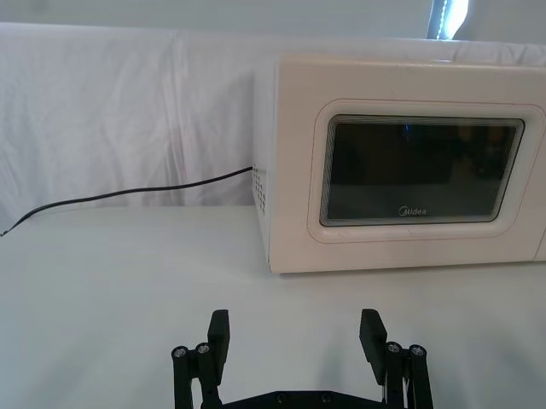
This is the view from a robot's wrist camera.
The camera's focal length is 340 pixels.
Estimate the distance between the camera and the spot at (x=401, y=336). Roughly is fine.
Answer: 330 millimetres
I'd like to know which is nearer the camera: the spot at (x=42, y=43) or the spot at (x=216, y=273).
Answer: The spot at (x=216, y=273)
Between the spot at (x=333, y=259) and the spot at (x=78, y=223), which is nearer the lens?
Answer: The spot at (x=333, y=259)
